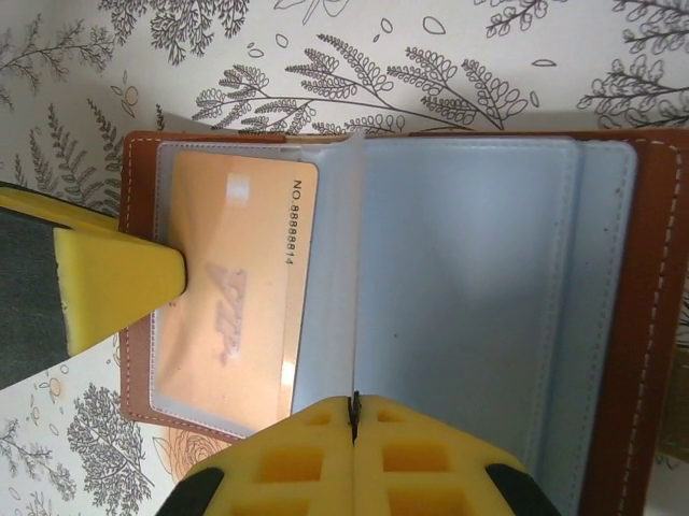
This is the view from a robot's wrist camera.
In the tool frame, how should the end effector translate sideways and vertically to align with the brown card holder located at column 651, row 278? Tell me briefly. You'd move 6.1 centimeters to the right and 3.2 centimeters up.
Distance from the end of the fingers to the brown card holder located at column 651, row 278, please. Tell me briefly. Looks like 6.9 centimeters.
